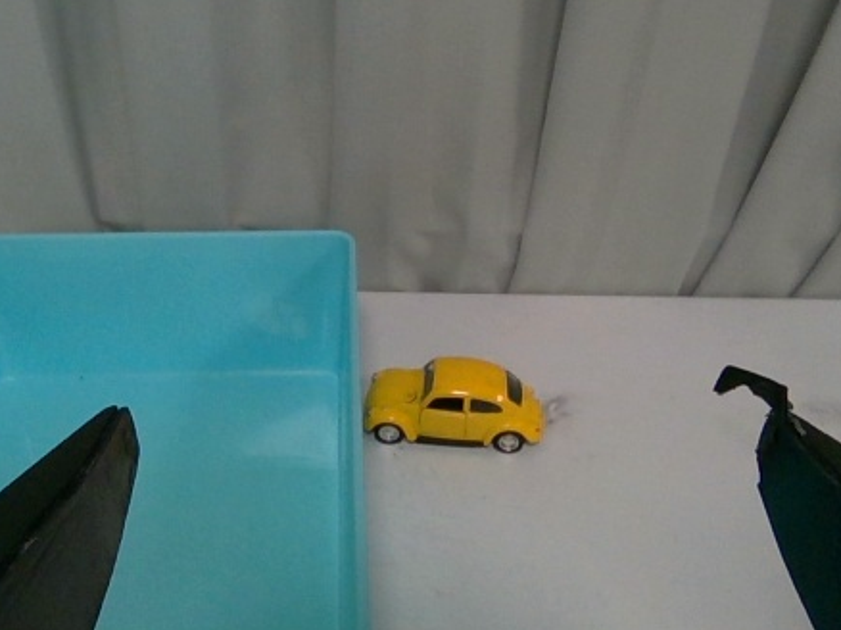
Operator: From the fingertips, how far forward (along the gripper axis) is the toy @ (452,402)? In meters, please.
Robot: about 0.25 meters
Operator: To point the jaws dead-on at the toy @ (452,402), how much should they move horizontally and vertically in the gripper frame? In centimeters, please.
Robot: right: 4 centimeters, then down: 22 centimeters
